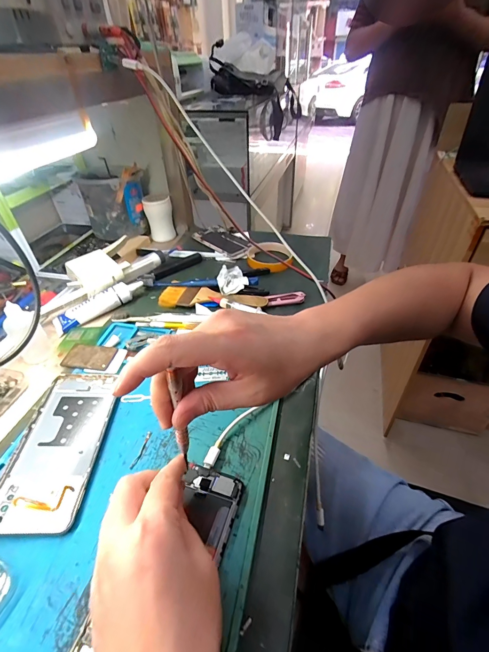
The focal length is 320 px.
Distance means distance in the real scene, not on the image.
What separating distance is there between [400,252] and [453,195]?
0.672 metres

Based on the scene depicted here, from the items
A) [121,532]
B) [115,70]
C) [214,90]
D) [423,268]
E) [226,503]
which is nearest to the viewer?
[121,532]

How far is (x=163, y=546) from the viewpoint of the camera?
178 millimetres

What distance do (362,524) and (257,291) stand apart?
0.380 metres

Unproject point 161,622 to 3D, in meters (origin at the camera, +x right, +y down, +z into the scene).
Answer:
(-0.040, 0.143, 0.155)

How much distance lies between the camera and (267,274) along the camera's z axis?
1.812 ft

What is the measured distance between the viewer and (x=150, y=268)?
0.546 m

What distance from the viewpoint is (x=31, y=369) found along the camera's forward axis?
395 millimetres

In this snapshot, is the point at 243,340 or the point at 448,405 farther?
the point at 448,405

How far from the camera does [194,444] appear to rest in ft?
1.031

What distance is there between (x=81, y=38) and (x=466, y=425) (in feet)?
4.526

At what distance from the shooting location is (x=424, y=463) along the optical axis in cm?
103.6

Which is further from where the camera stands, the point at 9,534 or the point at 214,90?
the point at 214,90

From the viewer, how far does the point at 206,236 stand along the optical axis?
66.8 cm

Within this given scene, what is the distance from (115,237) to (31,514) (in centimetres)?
49.8

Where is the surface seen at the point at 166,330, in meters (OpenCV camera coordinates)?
(-0.107, 0.007, 0.439)

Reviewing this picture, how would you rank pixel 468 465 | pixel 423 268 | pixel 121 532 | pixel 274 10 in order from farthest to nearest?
pixel 274 10 → pixel 468 465 → pixel 423 268 → pixel 121 532

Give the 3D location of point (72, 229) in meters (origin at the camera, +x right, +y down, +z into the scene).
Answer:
(-0.382, -0.213, 0.712)

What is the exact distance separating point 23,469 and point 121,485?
13.5 centimetres

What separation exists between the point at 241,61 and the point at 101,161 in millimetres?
1389

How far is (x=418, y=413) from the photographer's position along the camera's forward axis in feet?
3.689

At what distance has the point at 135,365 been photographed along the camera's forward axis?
194mm
